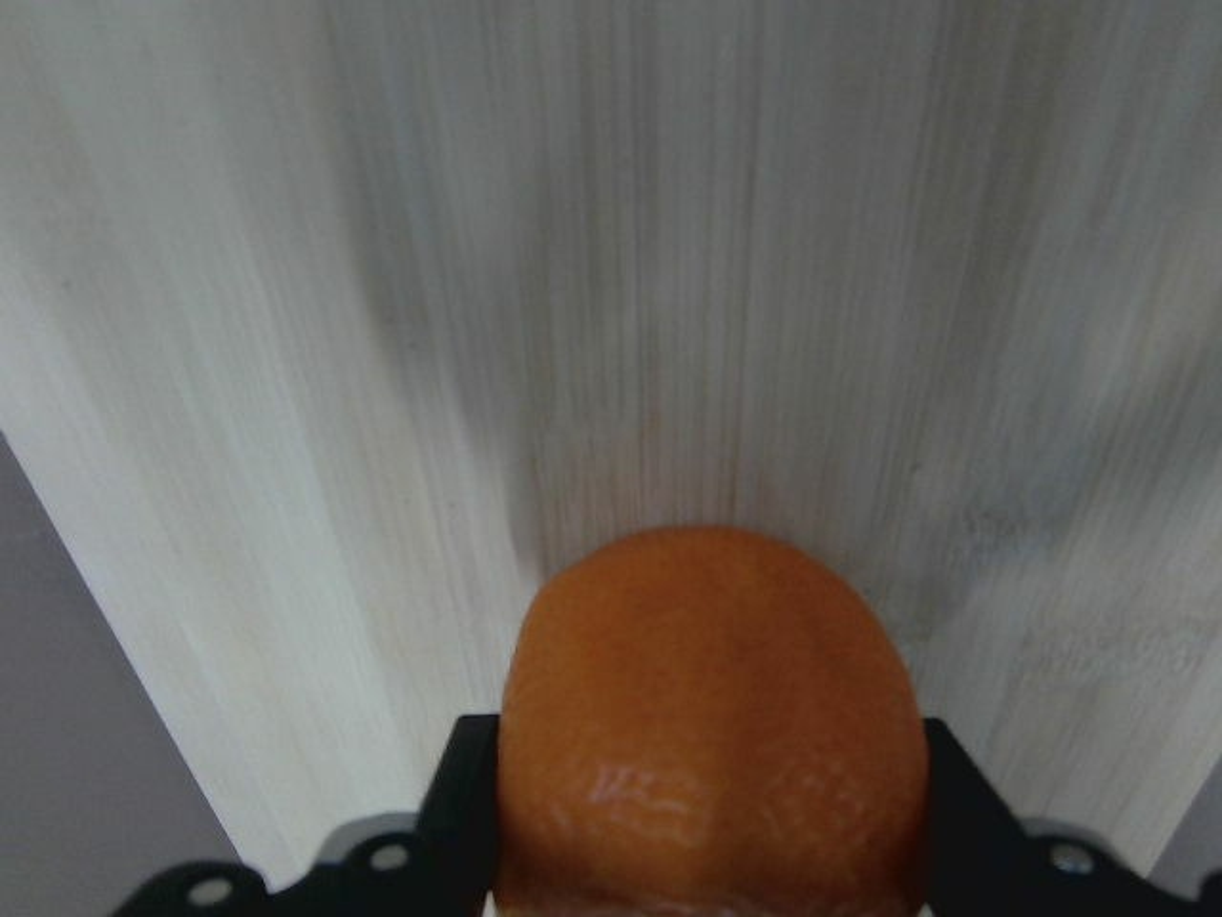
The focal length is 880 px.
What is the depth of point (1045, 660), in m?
0.176
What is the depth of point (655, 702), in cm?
11.2
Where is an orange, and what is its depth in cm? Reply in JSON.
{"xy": [715, 740], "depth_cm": 10.7}
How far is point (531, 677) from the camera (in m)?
0.127
